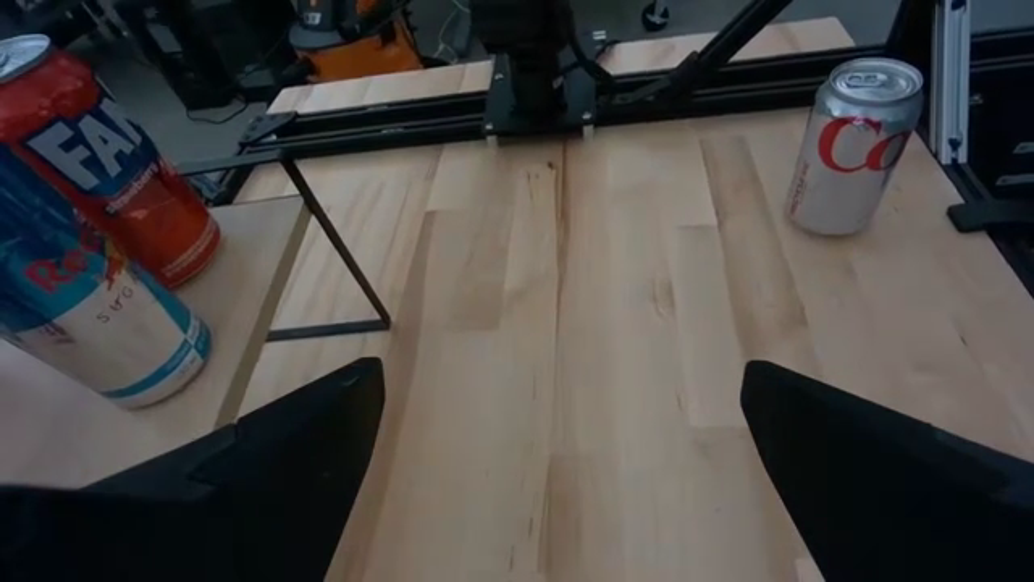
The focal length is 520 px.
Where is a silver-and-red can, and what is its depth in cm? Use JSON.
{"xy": [866, 110], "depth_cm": 34.1}
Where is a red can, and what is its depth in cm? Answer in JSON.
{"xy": [73, 139], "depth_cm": 22.8}
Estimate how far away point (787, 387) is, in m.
0.092
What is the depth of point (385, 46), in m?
2.048
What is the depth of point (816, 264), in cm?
41.2
